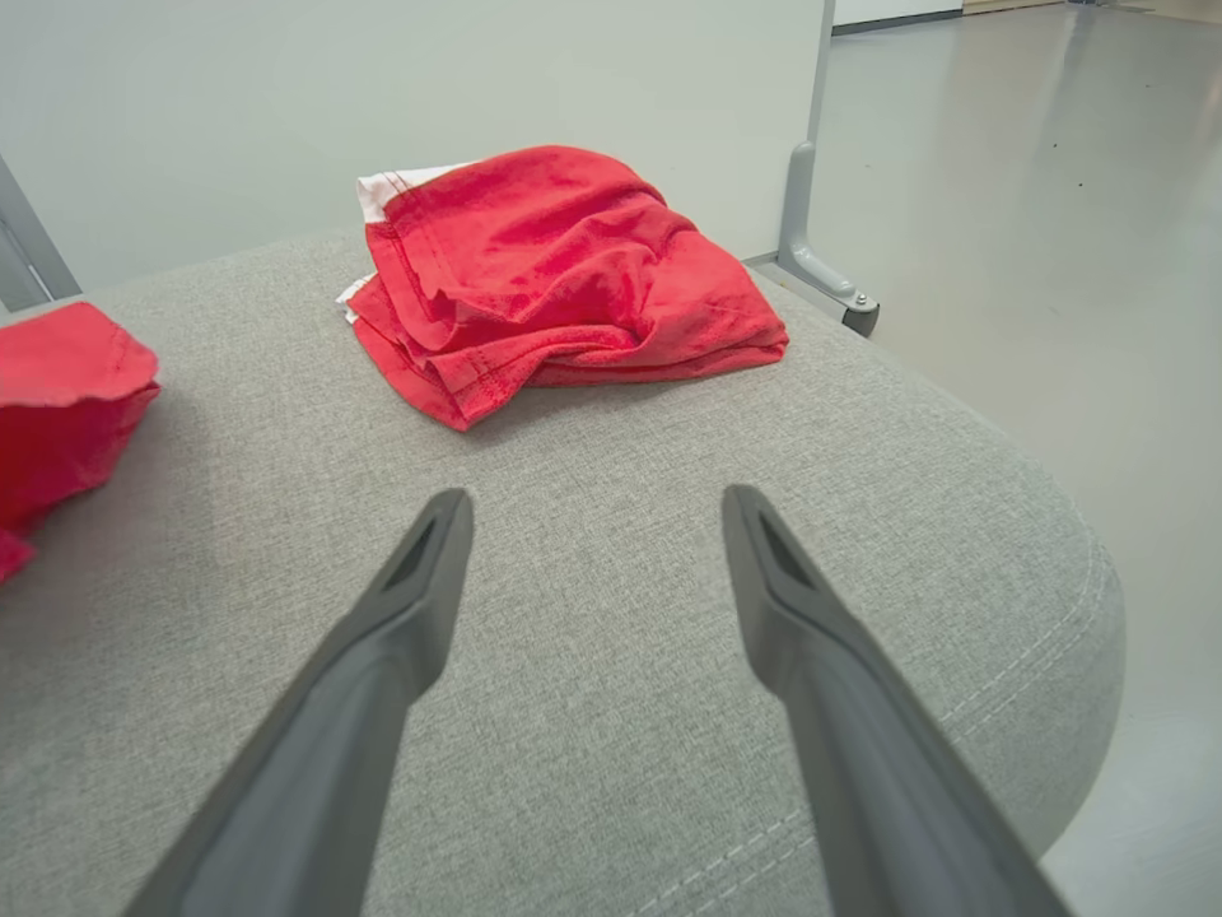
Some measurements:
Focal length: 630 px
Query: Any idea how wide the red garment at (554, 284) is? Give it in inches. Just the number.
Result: 7.2
